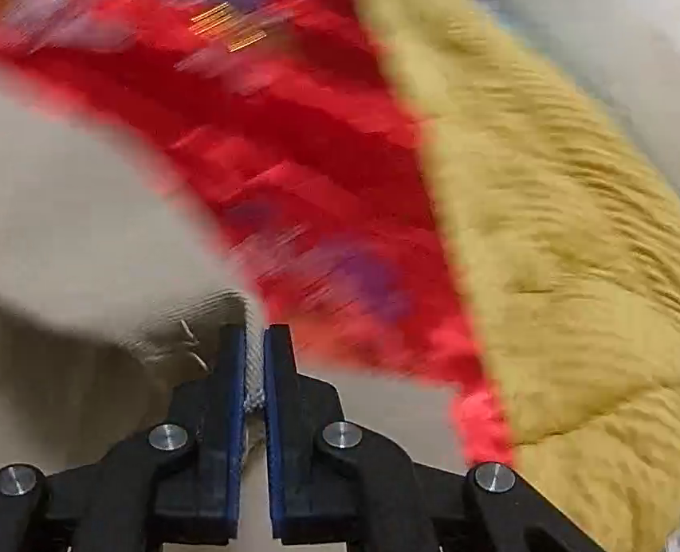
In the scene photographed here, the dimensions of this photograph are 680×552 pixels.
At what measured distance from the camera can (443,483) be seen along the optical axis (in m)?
0.079

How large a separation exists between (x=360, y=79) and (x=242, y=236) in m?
0.382

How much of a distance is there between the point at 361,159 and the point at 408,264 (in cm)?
13.8

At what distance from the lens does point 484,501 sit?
0.070 meters

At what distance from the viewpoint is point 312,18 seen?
0.703 metres

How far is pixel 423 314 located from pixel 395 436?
4.94 inches

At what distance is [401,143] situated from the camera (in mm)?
563

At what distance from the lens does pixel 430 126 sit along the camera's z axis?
0.638 m

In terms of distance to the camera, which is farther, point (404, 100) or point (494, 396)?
point (404, 100)

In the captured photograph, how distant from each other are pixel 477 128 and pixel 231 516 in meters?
0.740

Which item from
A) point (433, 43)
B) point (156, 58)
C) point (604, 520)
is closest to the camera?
point (604, 520)

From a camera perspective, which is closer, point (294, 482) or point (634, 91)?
point (294, 482)

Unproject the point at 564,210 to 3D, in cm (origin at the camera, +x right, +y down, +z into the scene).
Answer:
(30.2, -7.6, 60.0)

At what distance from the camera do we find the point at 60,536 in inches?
2.43

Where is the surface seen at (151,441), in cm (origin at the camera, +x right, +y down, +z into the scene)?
(-3.1, 3.0, 7.7)

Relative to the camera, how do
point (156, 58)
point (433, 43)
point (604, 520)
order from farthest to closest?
point (433, 43), point (156, 58), point (604, 520)

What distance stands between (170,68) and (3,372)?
1.168 feet

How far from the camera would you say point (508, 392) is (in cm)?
38.9

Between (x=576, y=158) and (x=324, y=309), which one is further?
(x=576, y=158)

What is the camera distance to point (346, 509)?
0.072 metres

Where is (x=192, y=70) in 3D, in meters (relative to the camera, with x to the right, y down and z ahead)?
(-0.148, -0.211, 0.454)

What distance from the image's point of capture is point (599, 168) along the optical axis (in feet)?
2.049

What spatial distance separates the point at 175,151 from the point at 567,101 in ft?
2.068
